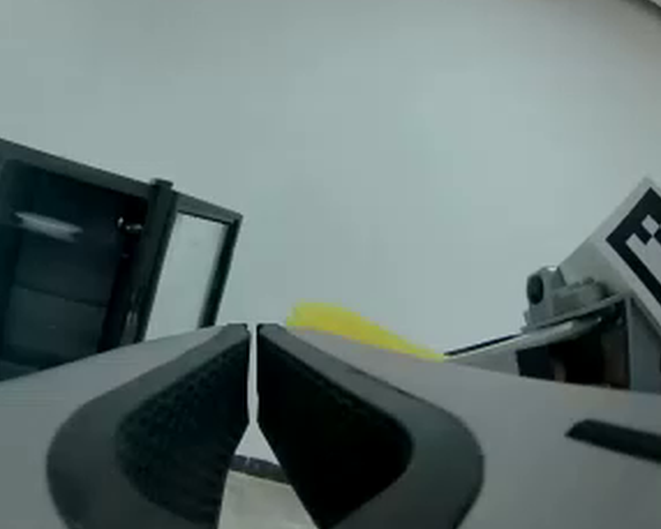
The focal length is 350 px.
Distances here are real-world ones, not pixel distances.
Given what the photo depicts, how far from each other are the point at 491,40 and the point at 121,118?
5.493 ft

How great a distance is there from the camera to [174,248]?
2.379ft

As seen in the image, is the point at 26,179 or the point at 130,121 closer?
the point at 26,179

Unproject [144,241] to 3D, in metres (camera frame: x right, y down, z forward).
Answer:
(-0.368, -0.030, 0.644)

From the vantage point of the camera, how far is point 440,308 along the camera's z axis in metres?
1.43

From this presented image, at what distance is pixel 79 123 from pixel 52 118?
0.494 ft

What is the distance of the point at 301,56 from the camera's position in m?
1.23

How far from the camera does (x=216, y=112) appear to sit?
120.2 cm

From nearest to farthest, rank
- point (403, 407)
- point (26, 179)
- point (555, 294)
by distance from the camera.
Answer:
1. point (403, 407)
2. point (555, 294)
3. point (26, 179)

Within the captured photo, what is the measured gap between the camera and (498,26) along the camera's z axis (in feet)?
4.41

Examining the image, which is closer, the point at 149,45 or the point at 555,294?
the point at 555,294

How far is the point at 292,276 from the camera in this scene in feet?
4.30

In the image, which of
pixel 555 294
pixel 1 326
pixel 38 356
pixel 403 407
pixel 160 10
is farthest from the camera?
pixel 160 10

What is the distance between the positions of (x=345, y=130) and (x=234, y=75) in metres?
0.50

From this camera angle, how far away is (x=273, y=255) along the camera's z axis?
1287 mm

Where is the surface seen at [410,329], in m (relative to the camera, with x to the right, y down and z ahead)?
(0.305, 0.252, 1.419)

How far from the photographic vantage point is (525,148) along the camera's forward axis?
4.638ft

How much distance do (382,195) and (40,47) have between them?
137.4 cm

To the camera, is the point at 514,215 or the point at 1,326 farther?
the point at 514,215

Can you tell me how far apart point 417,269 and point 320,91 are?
787 millimetres

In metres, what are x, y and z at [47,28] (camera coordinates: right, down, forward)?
(-0.946, -0.743, 0.736)

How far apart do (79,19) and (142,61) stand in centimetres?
31.2

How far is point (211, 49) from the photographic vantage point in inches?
45.68
